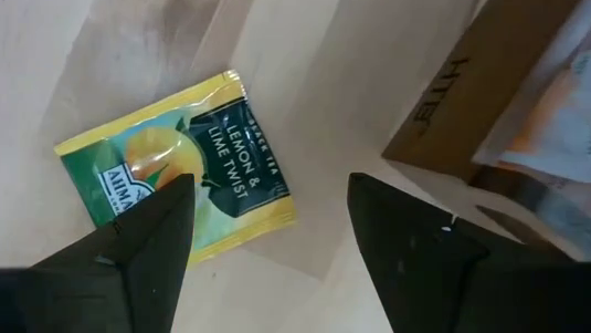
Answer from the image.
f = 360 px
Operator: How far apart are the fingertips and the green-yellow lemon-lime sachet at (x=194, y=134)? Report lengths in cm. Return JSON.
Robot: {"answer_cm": 4.8}
